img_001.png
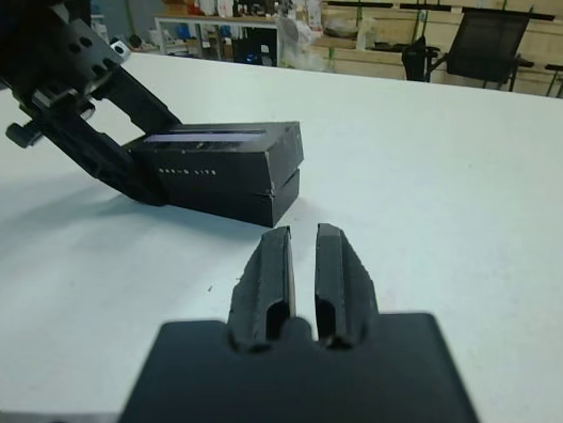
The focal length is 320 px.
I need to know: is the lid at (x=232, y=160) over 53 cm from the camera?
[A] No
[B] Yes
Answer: A
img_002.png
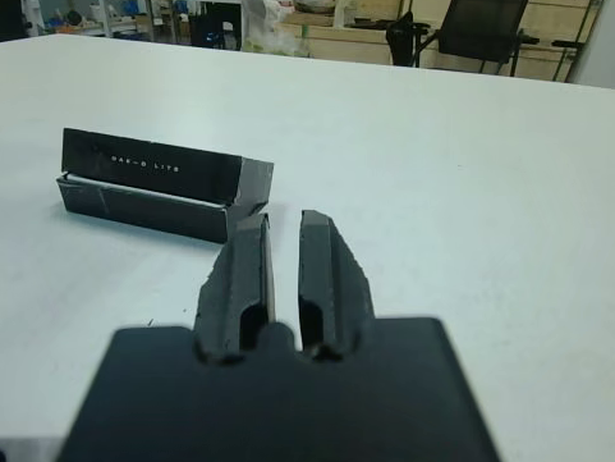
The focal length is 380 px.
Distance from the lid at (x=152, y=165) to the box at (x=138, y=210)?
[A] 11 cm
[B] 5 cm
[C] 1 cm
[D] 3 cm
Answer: D
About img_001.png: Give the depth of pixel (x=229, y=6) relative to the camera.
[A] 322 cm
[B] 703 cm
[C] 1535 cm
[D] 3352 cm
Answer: A
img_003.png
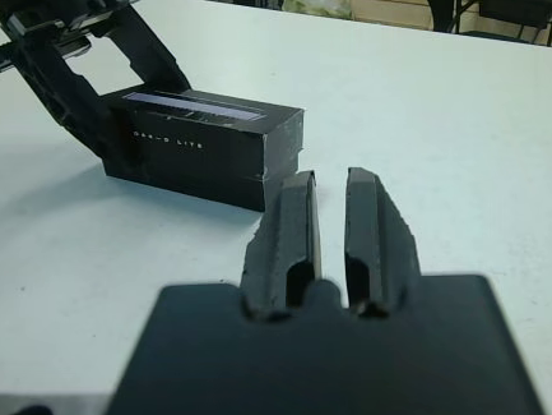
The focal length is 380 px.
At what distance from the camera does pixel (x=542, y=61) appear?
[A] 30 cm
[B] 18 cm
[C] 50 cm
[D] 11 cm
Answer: C
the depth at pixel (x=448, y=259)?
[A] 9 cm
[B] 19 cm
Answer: B
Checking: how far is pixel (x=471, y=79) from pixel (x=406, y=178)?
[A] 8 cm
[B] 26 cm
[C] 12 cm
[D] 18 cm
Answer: B
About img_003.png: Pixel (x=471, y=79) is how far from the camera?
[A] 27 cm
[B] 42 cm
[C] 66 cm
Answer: B
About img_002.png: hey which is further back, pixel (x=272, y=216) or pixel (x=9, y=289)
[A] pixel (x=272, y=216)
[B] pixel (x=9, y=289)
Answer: A
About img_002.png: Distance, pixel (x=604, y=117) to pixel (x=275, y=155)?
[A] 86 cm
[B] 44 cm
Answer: B
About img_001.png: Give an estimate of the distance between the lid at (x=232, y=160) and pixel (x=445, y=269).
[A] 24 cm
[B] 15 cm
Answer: B
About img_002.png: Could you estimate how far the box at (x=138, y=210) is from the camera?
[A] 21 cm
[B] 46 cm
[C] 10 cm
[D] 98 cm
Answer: A
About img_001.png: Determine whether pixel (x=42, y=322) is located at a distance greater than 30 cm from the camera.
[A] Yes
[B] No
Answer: B
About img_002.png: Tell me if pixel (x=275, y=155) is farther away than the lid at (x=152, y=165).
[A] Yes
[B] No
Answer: A
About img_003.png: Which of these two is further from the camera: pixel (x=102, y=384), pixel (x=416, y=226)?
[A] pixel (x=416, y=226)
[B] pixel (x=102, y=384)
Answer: A
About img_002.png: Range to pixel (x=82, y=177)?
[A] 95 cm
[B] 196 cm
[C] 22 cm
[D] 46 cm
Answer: C
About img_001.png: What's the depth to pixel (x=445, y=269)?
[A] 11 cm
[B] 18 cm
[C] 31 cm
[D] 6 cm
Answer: B
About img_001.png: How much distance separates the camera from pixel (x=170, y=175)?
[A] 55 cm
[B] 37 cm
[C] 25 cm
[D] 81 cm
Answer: C
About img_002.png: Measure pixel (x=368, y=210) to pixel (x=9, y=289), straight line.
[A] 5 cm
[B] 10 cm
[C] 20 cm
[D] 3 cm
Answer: C
